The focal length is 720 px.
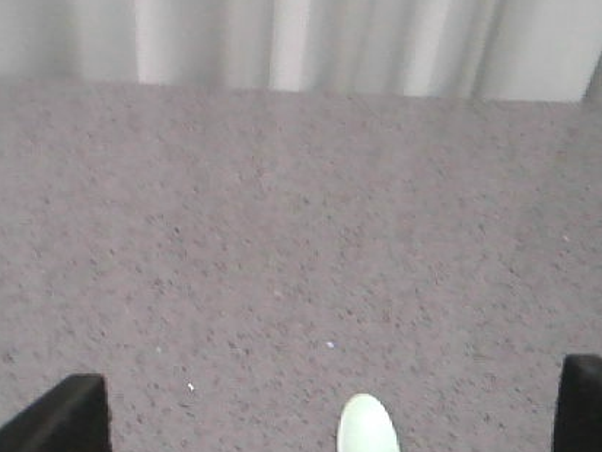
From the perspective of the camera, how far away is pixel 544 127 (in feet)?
2.20

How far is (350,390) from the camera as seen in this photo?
0.43 metres

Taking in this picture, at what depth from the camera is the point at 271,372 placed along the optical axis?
0.43 metres

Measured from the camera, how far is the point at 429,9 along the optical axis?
0.64 metres

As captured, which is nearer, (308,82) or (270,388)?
(270,388)

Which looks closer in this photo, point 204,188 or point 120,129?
point 204,188

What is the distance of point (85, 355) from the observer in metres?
0.43

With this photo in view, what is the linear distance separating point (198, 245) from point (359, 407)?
172 mm

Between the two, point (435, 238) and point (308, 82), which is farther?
point (308, 82)

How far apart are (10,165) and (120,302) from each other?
0.17 m

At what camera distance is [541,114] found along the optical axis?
2.258ft

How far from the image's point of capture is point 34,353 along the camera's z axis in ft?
1.41

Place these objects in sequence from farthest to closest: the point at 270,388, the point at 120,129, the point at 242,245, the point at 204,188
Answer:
the point at 120,129 → the point at 204,188 → the point at 242,245 → the point at 270,388

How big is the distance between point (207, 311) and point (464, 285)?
178mm

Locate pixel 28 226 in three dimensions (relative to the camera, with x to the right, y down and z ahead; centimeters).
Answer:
(-18.8, 0.1, 51.0)

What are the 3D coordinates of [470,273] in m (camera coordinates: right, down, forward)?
(0.120, 0.034, 0.511)

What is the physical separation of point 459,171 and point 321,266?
172 millimetres

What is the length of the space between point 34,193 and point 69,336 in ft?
0.47

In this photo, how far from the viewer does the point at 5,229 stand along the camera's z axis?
50.5 centimetres

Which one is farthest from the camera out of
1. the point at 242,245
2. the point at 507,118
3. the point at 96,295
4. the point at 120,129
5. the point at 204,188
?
the point at 507,118

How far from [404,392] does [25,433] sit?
354 millimetres

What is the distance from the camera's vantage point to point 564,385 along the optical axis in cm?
10.9

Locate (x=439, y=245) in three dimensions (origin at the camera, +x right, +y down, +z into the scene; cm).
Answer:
(10.2, 1.5, 53.0)
